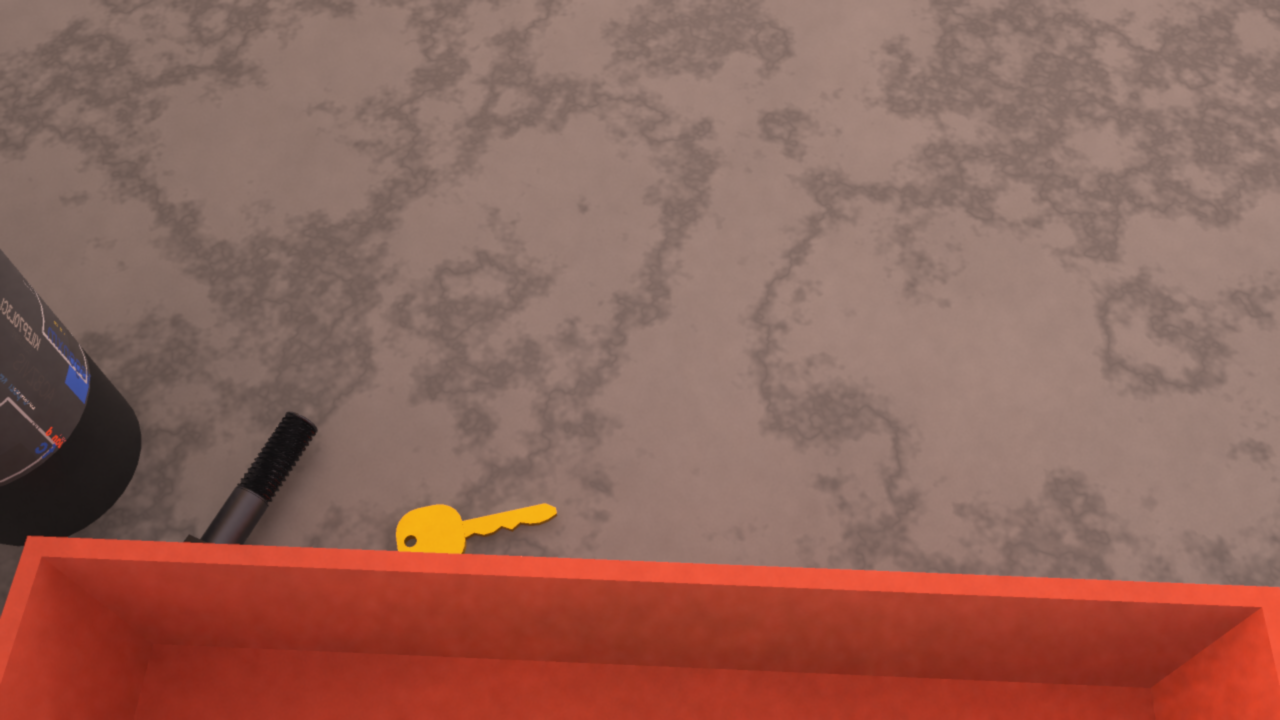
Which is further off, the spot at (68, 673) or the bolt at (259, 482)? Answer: the bolt at (259, 482)
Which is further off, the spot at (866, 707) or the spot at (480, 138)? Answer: the spot at (480, 138)
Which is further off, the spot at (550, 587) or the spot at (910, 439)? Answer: the spot at (910, 439)
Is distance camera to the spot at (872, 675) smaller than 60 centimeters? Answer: yes
